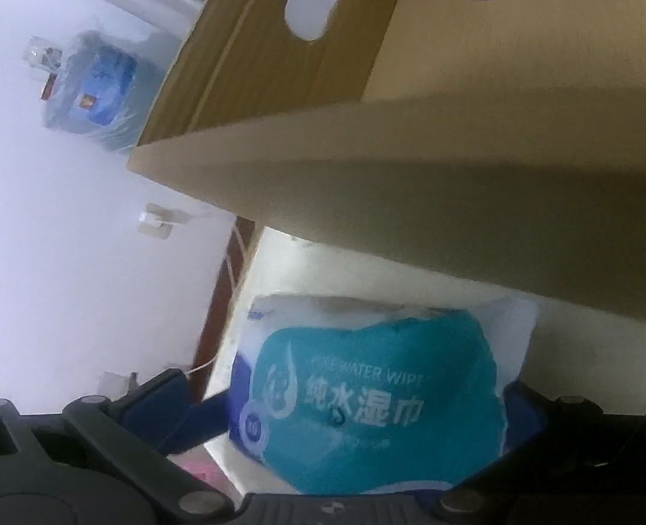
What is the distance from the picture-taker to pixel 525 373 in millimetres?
153

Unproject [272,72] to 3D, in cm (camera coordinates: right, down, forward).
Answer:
(-3.0, -11.2, 24.0)

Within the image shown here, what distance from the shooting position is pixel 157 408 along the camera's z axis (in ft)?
0.344

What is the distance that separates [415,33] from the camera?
0.244 meters

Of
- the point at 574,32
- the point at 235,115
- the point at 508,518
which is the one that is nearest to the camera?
the point at 508,518

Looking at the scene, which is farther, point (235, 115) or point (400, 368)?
point (235, 115)

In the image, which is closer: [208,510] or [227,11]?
[208,510]

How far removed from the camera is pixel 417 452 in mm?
104

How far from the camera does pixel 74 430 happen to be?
0.071 meters

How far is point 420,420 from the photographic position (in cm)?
10.6

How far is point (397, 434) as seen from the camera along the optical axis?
10.5 centimetres

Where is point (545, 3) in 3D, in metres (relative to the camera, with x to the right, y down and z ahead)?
(0.114, -0.136, 0.177)

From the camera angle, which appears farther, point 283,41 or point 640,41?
point 283,41

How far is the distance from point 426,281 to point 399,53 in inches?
5.91

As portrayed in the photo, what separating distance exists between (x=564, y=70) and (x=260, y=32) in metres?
0.171

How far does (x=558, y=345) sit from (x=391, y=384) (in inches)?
3.18

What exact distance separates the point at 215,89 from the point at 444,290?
0.530 feet

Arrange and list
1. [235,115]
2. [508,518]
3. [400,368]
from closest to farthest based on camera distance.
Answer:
1. [508,518]
2. [400,368]
3. [235,115]

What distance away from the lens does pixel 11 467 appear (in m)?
0.052

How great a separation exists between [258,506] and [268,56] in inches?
9.54

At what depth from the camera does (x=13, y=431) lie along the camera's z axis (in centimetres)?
6.4

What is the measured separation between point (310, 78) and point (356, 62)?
3.5 centimetres

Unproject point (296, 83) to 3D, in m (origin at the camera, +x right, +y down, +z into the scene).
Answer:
(-0.017, -0.108, 0.248)
